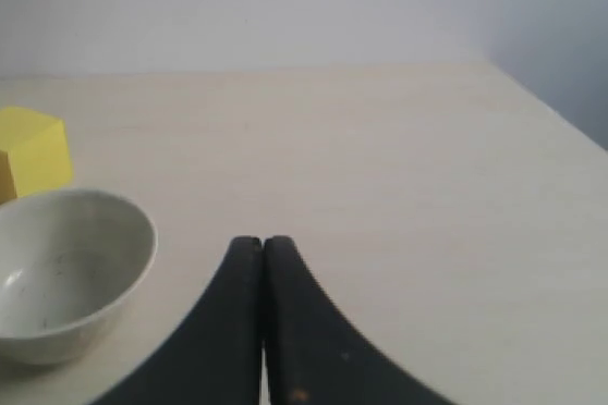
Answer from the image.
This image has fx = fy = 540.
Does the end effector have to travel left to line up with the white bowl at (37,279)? yes
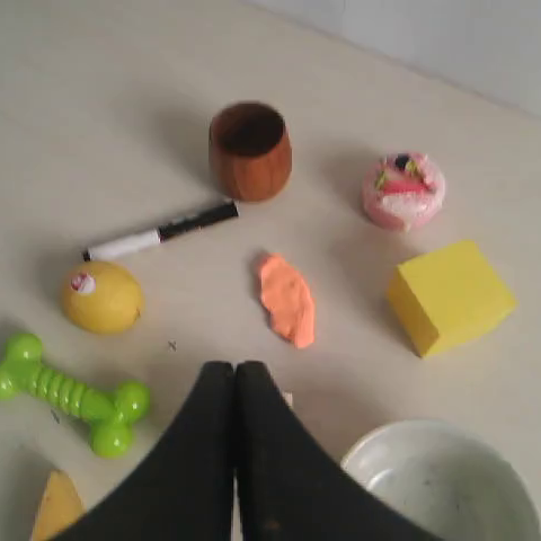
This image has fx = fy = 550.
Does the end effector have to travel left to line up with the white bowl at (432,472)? no
